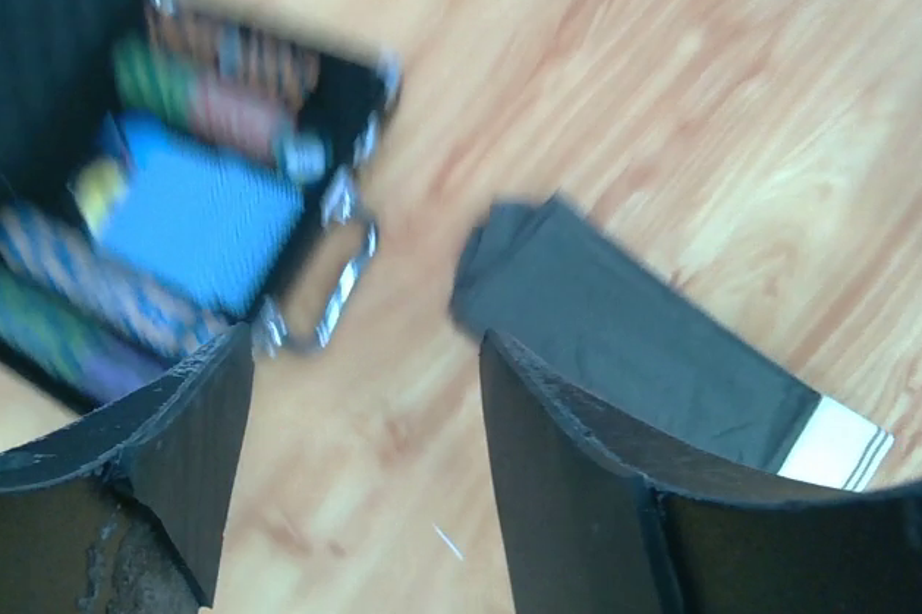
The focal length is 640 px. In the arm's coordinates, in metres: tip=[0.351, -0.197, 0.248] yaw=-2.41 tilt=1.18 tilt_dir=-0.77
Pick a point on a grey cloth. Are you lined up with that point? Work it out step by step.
Grey cloth: pixel (553, 287)
Going straight down, the gripper lands at: (435, 409)
Offset right in the image ≈ 0.073 m
Offset up in the image ≈ 0.069 m
Image right, in the arm's axes = (cos(yaw), sin(yaw)) = (cos(-2.41), sin(-2.41)) = (-0.744, -0.668)
Image up, in the arm's axes = (-sin(yaw), cos(yaw)) = (0.668, -0.744)
Move = offset right × image right + offset up × image up = 0.073 × (-0.744, -0.668) + 0.069 × (0.668, -0.744) = (-0.008, -0.100) m
New position = tip + move = (0.351, -0.197) + (-0.008, -0.100) = (0.343, -0.297) m
Length of the move = √((-0.008)² + (-0.100)²) = 0.100 m
Lined up (within 0.02 m)? 0.100 ≥ 0.02, so no
